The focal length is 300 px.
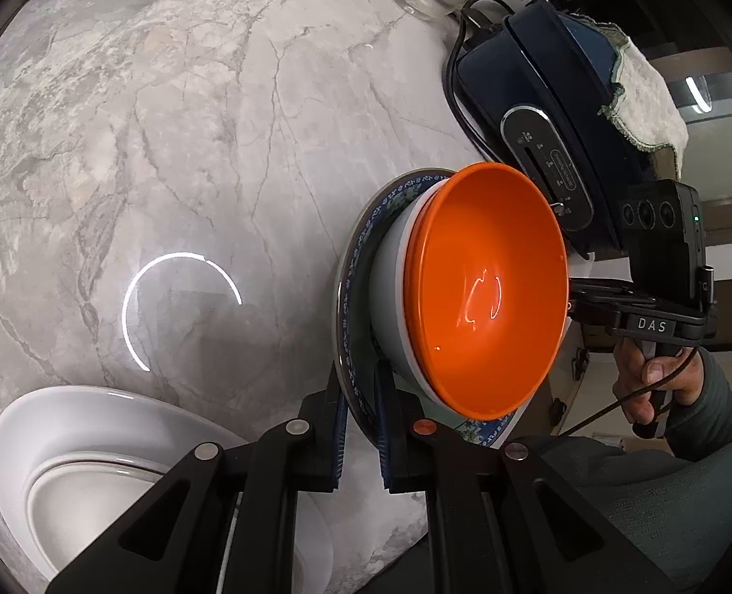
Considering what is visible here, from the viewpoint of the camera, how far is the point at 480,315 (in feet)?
0.512

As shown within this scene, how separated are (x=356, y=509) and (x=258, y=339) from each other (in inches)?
5.39

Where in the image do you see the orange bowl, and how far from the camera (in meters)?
[486,294], 0.157 meters

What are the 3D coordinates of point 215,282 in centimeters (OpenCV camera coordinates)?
(-7.6, -0.7, 13.6)

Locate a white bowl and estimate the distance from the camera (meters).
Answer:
(393,294), 0.105 meters

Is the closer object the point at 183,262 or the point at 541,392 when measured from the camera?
the point at 183,262

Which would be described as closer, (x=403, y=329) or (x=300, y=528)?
(x=403, y=329)

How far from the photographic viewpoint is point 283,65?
0.518 feet

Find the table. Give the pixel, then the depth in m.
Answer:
[179, 131], 0.124 m

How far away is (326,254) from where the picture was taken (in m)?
0.170

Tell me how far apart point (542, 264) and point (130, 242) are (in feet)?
0.723

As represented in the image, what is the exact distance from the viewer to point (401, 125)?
0.209 metres

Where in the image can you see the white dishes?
(83, 447)

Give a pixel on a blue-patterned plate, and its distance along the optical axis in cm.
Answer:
(354, 275), 11.2 cm

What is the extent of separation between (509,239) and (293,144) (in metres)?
0.139

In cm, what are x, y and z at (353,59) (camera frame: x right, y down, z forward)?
(-1.0, -20.0, 19.0)

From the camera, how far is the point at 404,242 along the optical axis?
102mm

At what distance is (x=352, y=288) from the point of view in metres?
0.112

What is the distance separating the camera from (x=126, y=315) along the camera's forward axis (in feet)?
0.360

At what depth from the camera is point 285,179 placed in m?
0.158

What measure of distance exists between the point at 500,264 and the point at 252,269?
0.136 metres

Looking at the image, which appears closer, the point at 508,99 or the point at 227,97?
the point at 227,97
